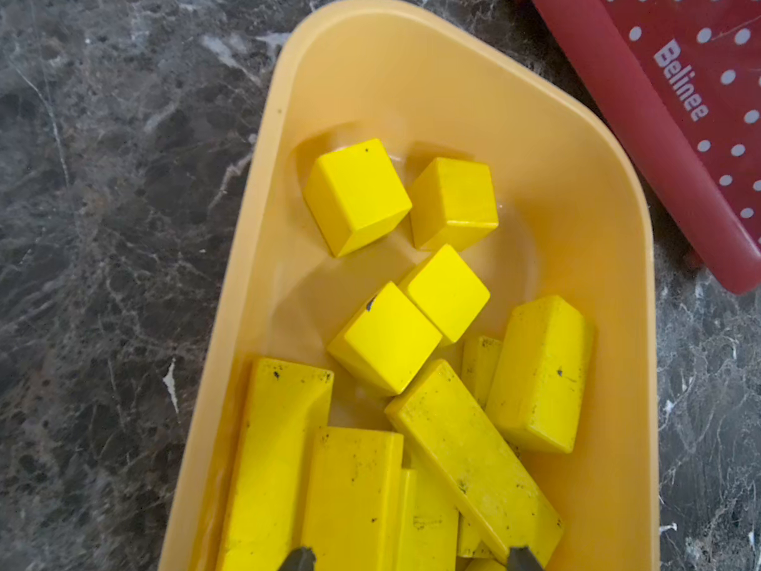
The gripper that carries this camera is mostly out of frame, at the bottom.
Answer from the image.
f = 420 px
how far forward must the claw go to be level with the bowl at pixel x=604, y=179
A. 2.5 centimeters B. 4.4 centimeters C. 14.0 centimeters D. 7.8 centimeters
C
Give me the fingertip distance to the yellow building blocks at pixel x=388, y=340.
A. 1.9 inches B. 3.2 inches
B
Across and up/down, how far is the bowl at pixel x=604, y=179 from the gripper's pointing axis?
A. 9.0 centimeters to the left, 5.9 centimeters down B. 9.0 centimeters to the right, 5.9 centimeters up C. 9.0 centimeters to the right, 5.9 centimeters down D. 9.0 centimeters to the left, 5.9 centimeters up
B
